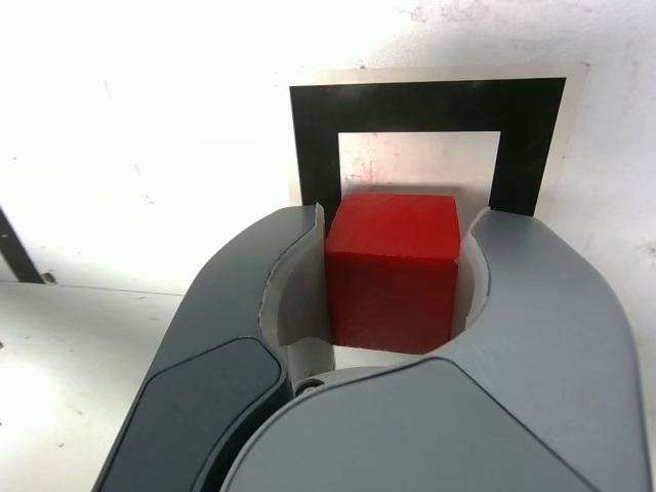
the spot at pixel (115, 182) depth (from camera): 19.2cm
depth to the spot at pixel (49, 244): 22.4cm
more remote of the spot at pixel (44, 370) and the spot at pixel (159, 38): the spot at pixel (44, 370)
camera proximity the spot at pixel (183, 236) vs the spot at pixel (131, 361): the spot at pixel (183, 236)
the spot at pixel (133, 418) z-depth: 6.3cm
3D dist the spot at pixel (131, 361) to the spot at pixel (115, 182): 13.8cm
